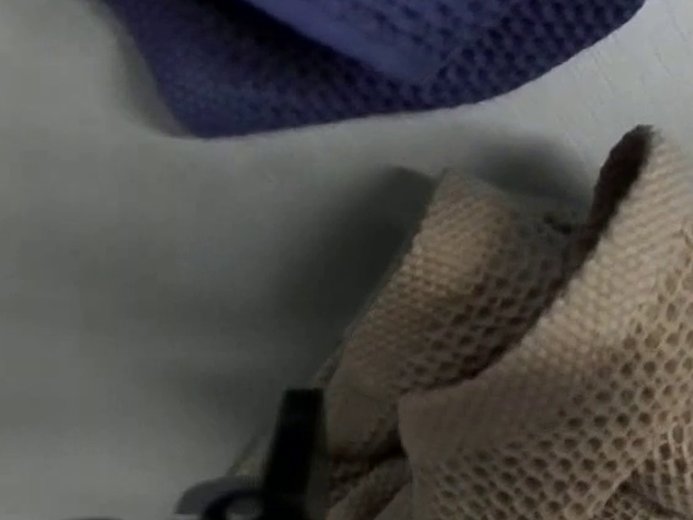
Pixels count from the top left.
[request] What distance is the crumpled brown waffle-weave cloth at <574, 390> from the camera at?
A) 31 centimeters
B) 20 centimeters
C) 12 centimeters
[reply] B)
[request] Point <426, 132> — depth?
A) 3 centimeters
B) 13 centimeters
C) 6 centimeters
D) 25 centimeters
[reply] D)
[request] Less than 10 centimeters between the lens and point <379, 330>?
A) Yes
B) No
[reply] B)
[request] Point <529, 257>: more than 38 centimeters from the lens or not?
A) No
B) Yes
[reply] A)
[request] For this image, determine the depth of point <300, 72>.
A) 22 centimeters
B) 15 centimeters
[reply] A)
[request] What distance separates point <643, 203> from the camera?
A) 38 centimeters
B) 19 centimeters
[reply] B)
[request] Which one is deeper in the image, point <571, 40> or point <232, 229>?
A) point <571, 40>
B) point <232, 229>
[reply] B)
